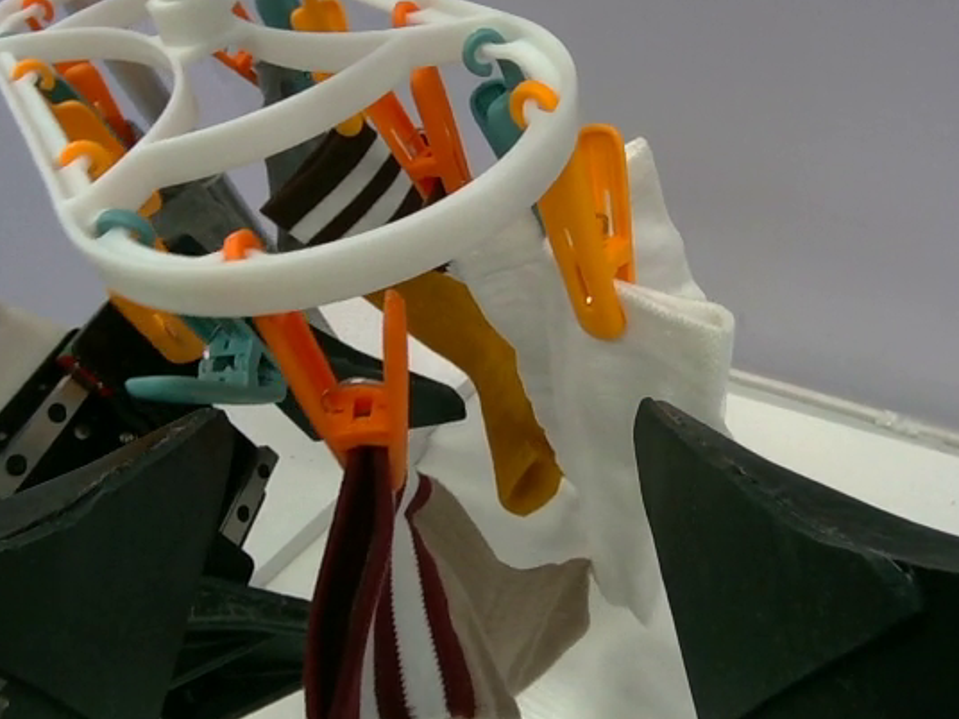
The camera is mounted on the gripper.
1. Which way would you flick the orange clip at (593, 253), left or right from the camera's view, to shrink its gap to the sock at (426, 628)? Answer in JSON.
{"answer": "left"}
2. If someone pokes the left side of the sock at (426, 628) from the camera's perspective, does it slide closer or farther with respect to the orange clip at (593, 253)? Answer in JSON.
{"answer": "closer"}
